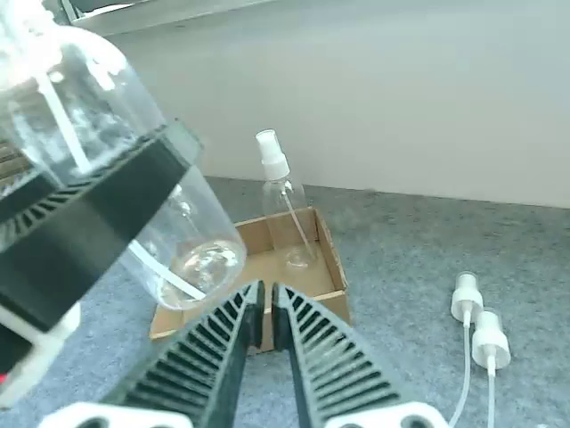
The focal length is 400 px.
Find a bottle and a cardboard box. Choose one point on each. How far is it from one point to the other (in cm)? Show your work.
Bottle: at (289, 218), depth ≈ 38.2 cm
Cardboard box: at (321, 281), depth ≈ 38.2 cm
Difference in the image plane ≈ 6.7 cm
Depth difference = 38.2 − 38.2 = 0.0 cm
Straight-line distance = √(difference in the image plane² + depth difference²) = √(6.7² + 0.0²) = 6.7 cm
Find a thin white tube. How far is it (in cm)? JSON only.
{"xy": [460, 406], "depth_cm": 25.2}
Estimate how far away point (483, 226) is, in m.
0.412
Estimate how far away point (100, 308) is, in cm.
41.9
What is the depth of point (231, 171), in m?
0.664
